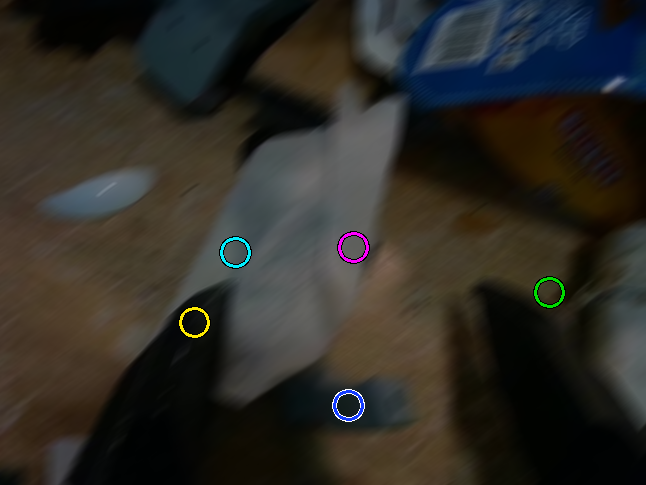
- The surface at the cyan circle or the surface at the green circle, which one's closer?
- Pretty sure it's the surface at the cyan circle.
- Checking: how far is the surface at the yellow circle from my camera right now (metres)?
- I'd say 0.081 meters.
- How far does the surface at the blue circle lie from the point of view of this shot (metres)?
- Close to 0.113 meters.
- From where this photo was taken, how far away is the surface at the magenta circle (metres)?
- Roughly 0.091 meters.
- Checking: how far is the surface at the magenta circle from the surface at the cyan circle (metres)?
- 0.037 meters
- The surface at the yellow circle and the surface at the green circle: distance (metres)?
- approx 0.125 meters
